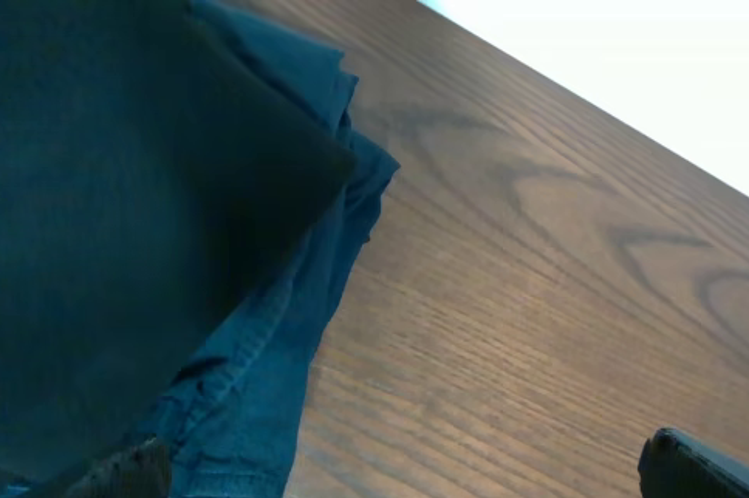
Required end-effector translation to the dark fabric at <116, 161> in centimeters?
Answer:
left: 10.4, up: 3.1 and forward: 11.0
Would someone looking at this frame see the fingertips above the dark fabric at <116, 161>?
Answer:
no
